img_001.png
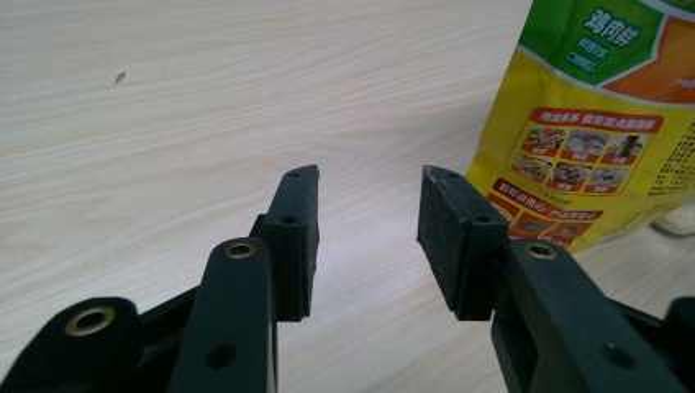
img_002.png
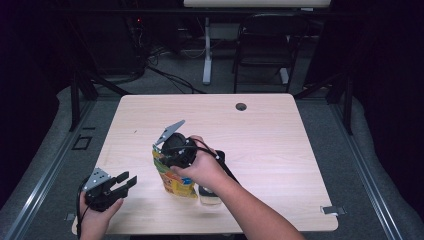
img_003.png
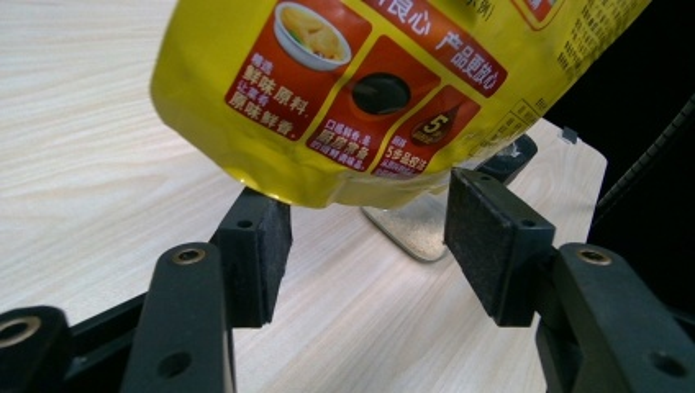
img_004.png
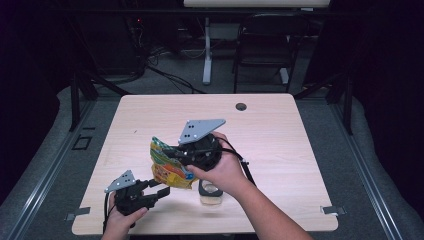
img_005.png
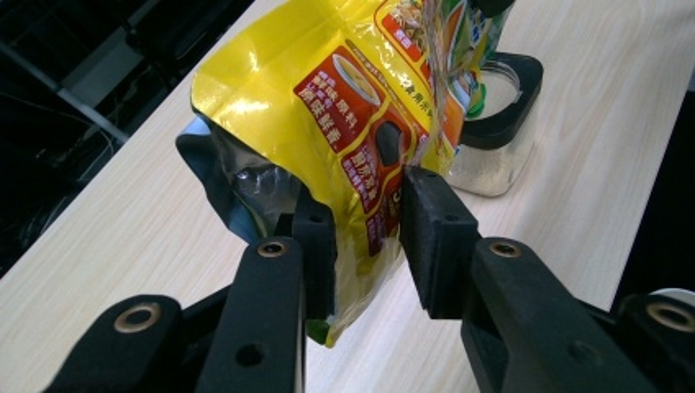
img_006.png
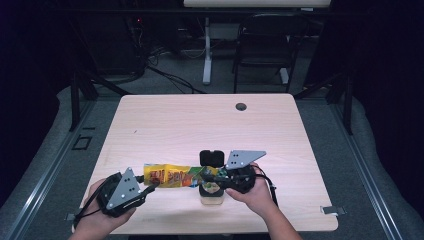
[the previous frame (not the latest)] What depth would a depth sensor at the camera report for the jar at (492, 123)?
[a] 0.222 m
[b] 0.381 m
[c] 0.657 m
a
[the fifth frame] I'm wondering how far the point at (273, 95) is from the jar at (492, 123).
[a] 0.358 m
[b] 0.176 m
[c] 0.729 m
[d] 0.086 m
b
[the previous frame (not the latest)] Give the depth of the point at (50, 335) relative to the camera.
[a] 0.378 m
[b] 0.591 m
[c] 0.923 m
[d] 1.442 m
a
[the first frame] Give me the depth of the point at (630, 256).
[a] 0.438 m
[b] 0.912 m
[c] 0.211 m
c
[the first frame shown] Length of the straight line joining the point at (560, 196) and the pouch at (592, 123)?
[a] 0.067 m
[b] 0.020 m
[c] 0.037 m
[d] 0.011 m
c
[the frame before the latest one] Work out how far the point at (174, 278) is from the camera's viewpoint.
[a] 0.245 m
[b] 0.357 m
b
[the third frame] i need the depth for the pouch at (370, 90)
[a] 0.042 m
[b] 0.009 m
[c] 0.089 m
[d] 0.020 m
c
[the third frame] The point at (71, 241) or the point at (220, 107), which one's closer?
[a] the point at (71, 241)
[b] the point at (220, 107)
b
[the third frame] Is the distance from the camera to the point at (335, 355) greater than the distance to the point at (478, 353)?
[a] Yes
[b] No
b
